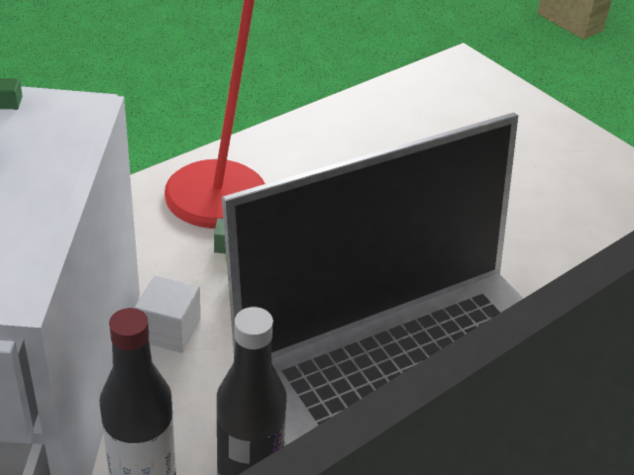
Quick one: depth of the surface at (304, 313)?
a) 64 cm
b) 39 cm
c) 24 cm
d) 104 cm
Answer: d
What's the depth to the cube at (170, 312)?
a) 23 cm
b) 104 cm
c) 49 cm
d) 218 cm
Answer: b
depth check: the block at (1, 93) vs the surface at (434, 401), which is farther
a) the block at (1, 93)
b) the surface at (434, 401)
Answer: a
I want to know how far the surface at (253, 282) is from the camera.
a) 98 cm
b) 211 cm
Answer: a
Which is further off, the surface at (446, 353) or the surface at (221, 262)?
a) the surface at (446, 353)
b) the surface at (221, 262)
Answer: b
Compared to the surface at (81, 396), how much farther from the lens is the surface at (480, 286)?
a) 48 cm
b) 28 cm
c) 10 cm
d) 16 cm
Answer: b
How far do you reckon the block at (1, 93) is from the surface at (434, 401)?
a) 61 cm
b) 14 cm
c) 7 cm
d) 30 cm
Answer: a
What is the Euclidean distance between the surface at (480, 286) and the surface at (304, 313)?
a) 35 cm
b) 23 cm
c) 16 cm
Answer: b
